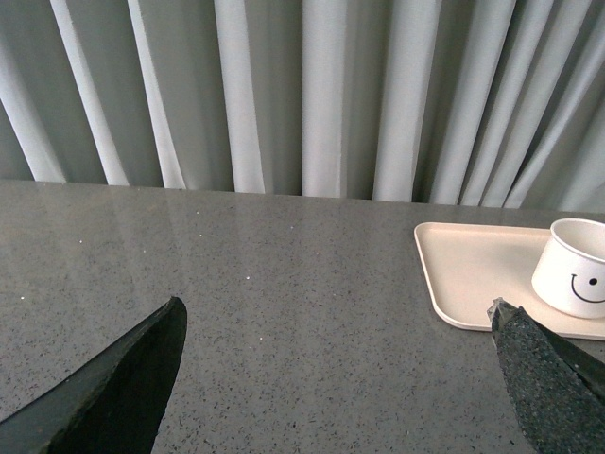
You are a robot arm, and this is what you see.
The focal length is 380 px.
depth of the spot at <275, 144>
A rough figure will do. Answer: 673mm
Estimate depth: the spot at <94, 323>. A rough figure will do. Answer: 425mm
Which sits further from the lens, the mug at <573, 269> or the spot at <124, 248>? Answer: The spot at <124, 248>
